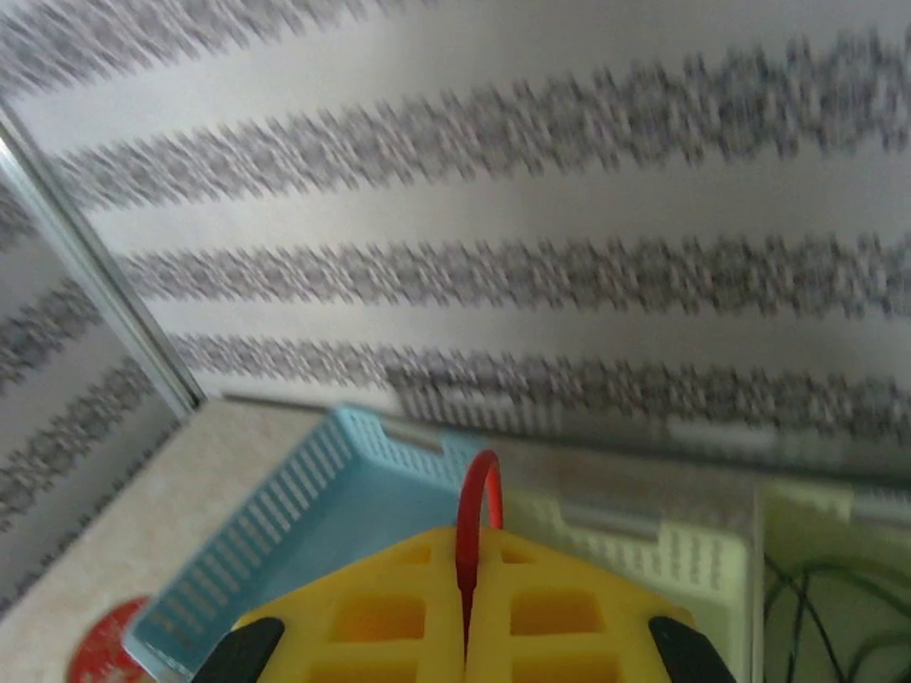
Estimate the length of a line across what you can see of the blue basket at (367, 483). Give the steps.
Physical size ≈ 31.4 cm
Edges: (137, 616), (451, 432)
Size in the image = √((451 − 137)² + (616 − 432)²) = 364 px
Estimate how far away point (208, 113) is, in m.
0.535
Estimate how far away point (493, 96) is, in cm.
42.9
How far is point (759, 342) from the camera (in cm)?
47.6
